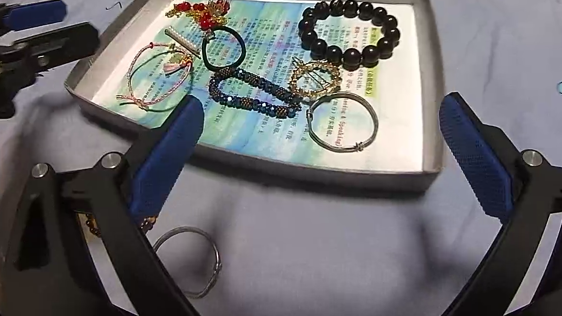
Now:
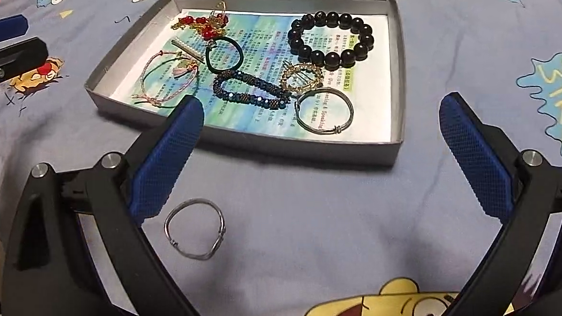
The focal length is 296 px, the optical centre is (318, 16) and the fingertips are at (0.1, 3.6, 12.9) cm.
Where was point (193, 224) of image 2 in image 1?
[184, 256]
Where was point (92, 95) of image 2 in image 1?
[72, 94]
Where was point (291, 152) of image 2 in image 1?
[302, 174]
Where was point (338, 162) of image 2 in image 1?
[359, 188]
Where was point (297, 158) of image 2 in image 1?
[309, 182]
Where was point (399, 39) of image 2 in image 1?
[432, 34]
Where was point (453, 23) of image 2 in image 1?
[486, 16]
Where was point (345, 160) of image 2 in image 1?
[368, 186]
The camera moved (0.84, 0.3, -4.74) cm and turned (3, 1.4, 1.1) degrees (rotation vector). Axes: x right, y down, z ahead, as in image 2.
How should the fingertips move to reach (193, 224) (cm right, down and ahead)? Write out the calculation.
Match in image 1: (184, 256)
Lens distortion: too large to triangulate
Depth ~ 15.5 cm
Right of the camera ~ -8.7 cm
Down from the camera ~ 14.5 cm
Offset = (right, down, depth) - fingertips = (-8.7, 14.5, 15.5) - (0.1, 3.6, 12.9) = (-8.8, 10.9, 2.6) cm
Would the fingertips close on that exact spot? no
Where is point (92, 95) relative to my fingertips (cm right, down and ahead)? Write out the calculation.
Match in image 1: (72, 94)
Lens distortion: too large to triangulate
Depth ~ 21.8 cm
Right of the camera ~ -22.0 cm
Down from the camera ~ 7.6 cm
Offset = (right, down, depth) - fingertips = (-22.0, 7.6, 21.8) - (0.1, 3.6, 12.9) = (-22.1, 4.0, 8.9) cm
Would the fingertips close on that exact spot? no
